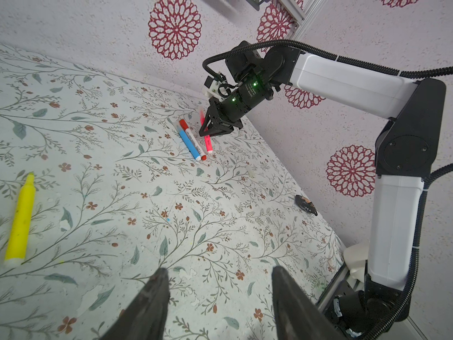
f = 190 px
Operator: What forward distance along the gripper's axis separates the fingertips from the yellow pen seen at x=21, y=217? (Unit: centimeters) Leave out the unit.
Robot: 12.3
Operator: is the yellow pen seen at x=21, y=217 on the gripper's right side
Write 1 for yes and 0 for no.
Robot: 0
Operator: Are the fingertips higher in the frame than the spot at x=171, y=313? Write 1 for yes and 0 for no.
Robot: 1
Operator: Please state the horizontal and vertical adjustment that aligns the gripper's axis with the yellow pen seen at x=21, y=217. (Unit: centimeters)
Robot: left by 24.3, then down by 6.7
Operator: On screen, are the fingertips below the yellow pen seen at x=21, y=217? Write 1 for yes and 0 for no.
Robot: 1
